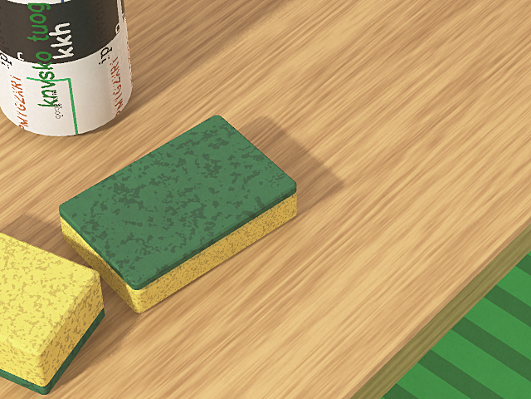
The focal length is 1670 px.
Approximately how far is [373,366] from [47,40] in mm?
231

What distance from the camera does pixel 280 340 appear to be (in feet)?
2.633

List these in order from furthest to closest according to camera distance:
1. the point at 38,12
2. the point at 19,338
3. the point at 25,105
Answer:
1. the point at 25,105
2. the point at 38,12
3. the point at 19,338

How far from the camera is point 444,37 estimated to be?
94.3cm

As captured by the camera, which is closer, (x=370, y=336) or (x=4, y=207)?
(x=370, y=336)

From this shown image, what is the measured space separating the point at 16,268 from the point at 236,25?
0.232 metres

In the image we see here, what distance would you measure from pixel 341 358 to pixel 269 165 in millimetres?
112

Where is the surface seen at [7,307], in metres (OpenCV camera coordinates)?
(-0.120, 0.050, 0.775)

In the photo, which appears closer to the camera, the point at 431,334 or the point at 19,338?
the point at 19,338

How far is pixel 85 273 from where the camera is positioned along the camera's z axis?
78.8 cm

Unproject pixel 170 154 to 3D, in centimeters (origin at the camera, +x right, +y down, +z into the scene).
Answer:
(-4.9, -2.3, 85.2)

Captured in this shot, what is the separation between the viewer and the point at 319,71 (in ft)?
3.039

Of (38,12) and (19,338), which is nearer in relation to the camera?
(19,338)

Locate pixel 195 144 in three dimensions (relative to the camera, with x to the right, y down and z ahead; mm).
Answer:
(-36, -28, 856)

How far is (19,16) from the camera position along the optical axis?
82.6 cm

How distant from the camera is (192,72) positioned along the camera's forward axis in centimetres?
92.7

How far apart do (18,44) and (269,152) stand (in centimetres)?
14.4

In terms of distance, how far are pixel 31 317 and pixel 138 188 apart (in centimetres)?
10.0

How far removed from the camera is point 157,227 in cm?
81.9

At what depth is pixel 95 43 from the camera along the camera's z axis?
85.0 centimetres

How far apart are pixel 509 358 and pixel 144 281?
84.2 cm

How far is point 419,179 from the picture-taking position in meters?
0.871

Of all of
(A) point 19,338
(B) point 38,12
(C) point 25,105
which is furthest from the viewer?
(C) point 25,105
